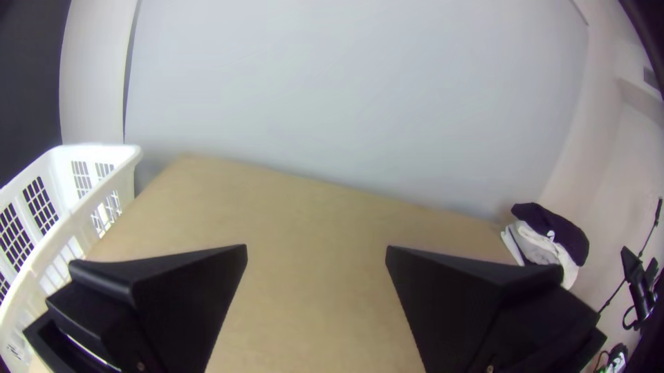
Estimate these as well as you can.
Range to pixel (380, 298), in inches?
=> 11.7 inches.
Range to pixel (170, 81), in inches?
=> 22.9 inches.
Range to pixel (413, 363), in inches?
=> 8.3 inches.
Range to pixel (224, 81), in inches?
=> 23.3 inches.
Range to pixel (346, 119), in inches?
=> 25.7 inches.
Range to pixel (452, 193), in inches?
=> 30.5 inches.
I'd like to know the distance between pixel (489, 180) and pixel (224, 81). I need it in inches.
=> 38.9 inches.
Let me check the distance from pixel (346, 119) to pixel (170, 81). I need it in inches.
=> 21.9 inches.
